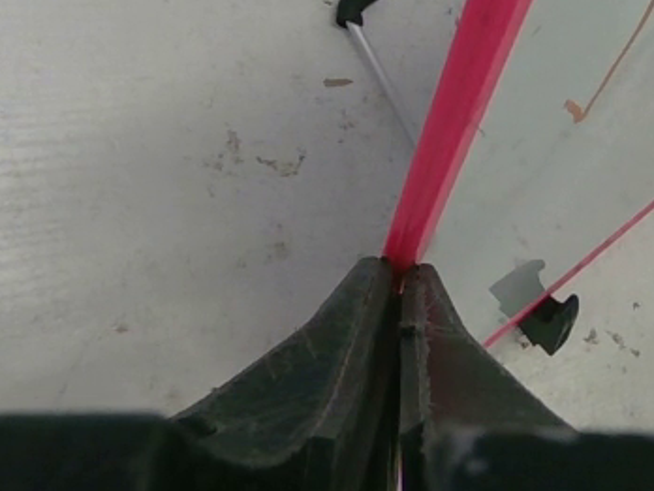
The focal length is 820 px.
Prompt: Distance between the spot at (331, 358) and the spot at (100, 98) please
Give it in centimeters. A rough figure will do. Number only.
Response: 21

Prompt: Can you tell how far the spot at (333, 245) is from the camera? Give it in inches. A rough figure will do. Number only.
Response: 13

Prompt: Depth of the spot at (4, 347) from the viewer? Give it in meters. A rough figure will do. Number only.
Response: 0.27

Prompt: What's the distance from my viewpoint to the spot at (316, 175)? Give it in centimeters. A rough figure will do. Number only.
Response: 32

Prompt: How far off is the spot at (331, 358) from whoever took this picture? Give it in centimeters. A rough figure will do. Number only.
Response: 10

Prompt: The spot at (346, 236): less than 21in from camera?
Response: Yes

